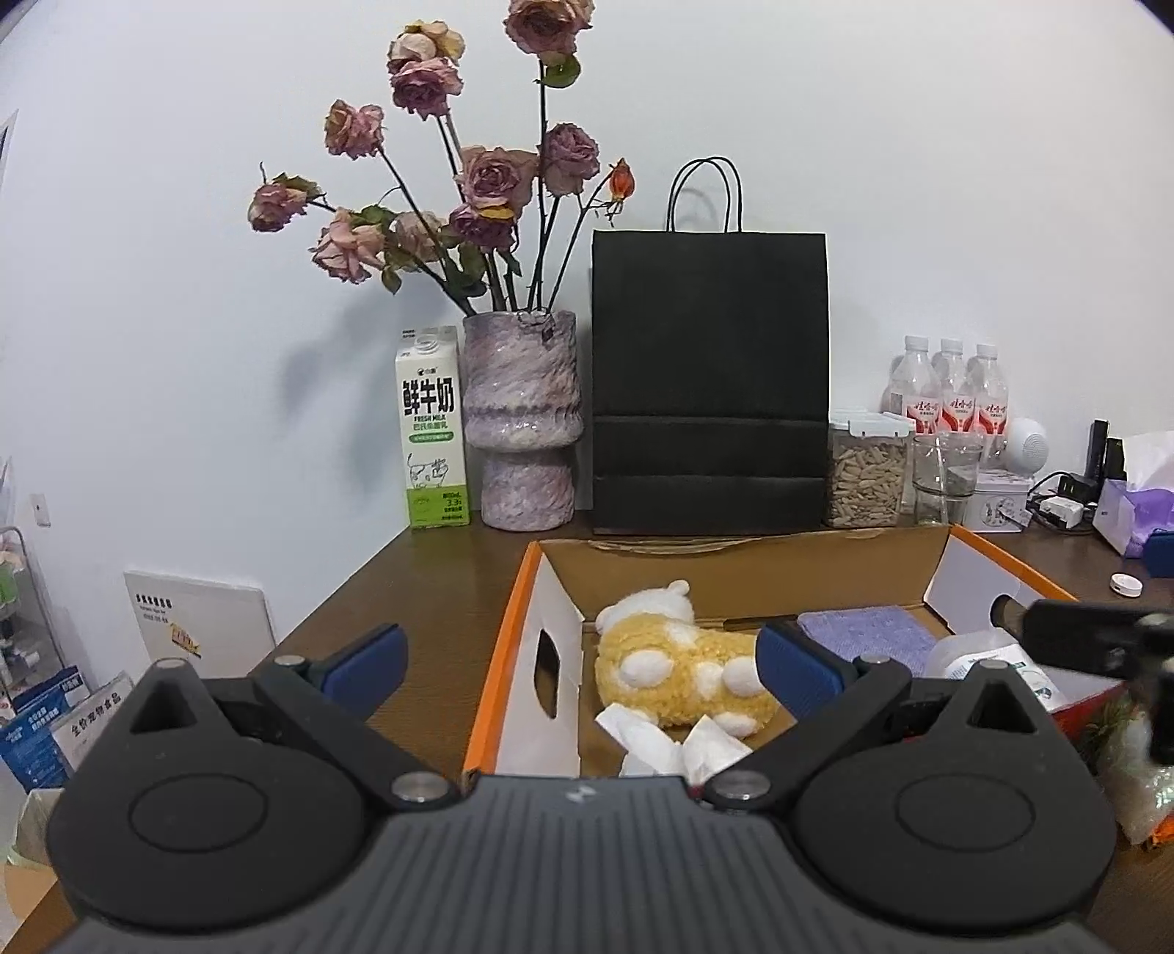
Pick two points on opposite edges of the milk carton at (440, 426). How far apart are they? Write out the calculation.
Actual size ≈ 7.2 cm
Edges: (400, 429), (462, 425)
Size in the image = √((462 - 400)² + (429 - 425)²) = 62 px
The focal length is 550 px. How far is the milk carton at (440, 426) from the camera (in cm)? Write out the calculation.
Distance = focal length · actual size / size in the image = 550 · 7.2 / 62 = 63.9 cm
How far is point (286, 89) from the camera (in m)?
0.59
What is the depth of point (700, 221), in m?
0.61
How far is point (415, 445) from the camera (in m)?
0.61
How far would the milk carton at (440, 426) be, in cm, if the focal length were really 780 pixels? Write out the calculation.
Distance = focal length · actual size / size in the image = 780 · 7.2 / 62 = 90.6 cm
